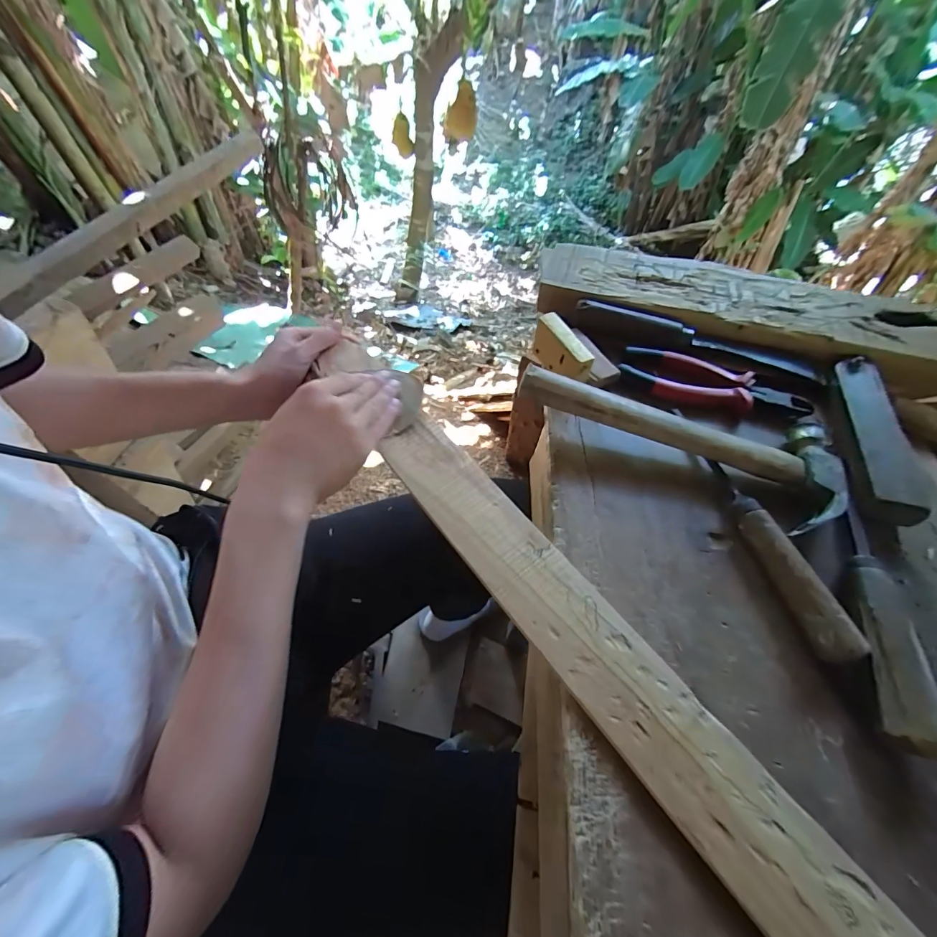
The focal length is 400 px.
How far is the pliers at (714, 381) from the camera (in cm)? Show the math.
Edge pixels: (618, 365), (812, 413)
Actual span across the view ≈ 20.9 cm
Span in the image = sqrt((812 - 618)^2 + (413 - 365)^2) = 200 px
Depth = focal length * actual span / span in the image = 400 * 20.9 / 200 = 41.8 cm
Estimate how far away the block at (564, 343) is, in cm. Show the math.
Edge pixels: (536, 324), (589, 379)
Actual span across the view ≈ 7.9 cm
Span in the image = sqrt((589 - 536)^2 + (379 - 324)^2) = 76 px
Depth = focal length * actual span / span in the image = 400 * 7.9 / 76 = 41.6 cm
